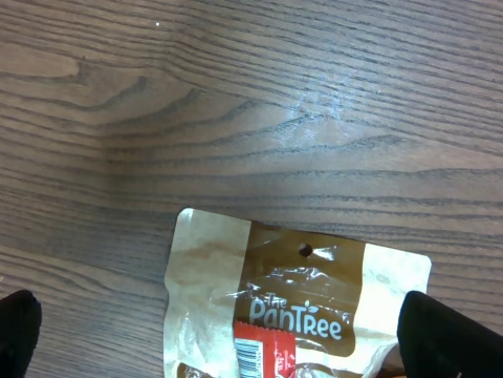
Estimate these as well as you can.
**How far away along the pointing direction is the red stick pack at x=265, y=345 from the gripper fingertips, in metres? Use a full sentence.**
Ignoring sideways offset, the red stick pack at x=265, y=345 is ahead of the fingertips along the gripper's pointing direction by 0.056 m.

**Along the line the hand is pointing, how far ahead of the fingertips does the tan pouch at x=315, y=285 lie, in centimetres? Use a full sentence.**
For the fingertips to be even with the tan pouch at x=315, y=285, the arm must advance 8.0 cm.

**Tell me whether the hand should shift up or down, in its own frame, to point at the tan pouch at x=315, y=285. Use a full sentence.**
In the gripper's own frame, the vertical direction toward the tan pouch at x=315, y=285 is down.

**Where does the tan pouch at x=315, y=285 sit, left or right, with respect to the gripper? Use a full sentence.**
Relative to the gripper, the tan pouch at x=315, y=285 is on the right.

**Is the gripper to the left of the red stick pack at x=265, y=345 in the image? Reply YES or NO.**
YES

